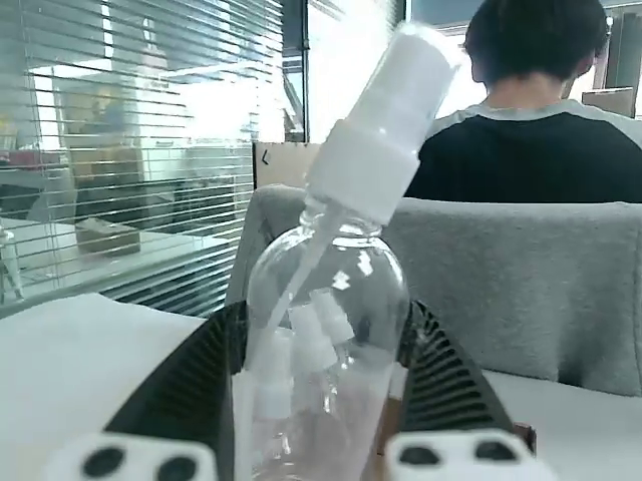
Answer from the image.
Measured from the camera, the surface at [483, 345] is 47.2 centimeters away.
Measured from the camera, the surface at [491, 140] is 59.7 centimeters away.
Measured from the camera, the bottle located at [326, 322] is 12.0 centimeters away.
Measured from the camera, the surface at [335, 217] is 10.9 centimeters away.
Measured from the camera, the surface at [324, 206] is 10.8 centimeters away.
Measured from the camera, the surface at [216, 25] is 130.1 centimeters away.
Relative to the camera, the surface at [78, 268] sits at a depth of 102.6 centimeters.
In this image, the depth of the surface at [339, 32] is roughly 168.4 centimeters.
